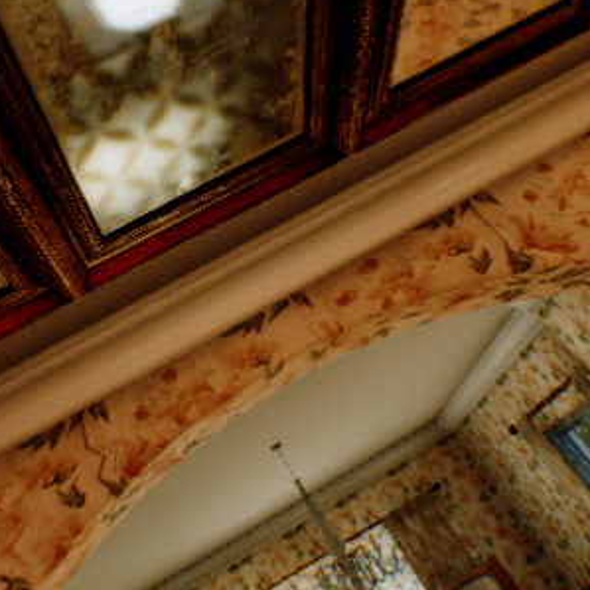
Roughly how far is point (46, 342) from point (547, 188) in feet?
6.38

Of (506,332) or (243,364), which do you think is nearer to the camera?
(243,364)

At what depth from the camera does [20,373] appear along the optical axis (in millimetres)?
2079

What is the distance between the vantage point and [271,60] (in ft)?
5.29

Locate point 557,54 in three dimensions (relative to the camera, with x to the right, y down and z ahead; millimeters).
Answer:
(965, -925, 2547)

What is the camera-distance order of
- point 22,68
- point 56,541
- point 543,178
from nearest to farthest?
point 22,68
point 56,541
point 543,178

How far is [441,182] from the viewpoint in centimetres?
252

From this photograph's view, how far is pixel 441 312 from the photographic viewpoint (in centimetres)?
257

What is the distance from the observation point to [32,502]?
2018 millimetres

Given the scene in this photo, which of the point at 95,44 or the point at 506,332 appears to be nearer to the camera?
the point at 95,44

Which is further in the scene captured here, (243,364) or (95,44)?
(243,364)

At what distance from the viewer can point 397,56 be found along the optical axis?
1924 millimetres

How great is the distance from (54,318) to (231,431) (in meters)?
2.47

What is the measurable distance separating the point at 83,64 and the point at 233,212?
2.66 feet

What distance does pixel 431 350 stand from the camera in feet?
18.4

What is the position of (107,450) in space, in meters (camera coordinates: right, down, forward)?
(-0.64, 0.52, 2.10)

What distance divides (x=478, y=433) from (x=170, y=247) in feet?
23.8

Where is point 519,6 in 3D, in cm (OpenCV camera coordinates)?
(69, -92, 209)

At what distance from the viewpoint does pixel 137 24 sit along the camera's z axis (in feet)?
4.18

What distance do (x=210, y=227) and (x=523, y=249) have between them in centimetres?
117

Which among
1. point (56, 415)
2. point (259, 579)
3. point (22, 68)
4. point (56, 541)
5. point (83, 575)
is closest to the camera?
point (22, 68)

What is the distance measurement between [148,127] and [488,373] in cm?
631

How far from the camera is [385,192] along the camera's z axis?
8.08ft
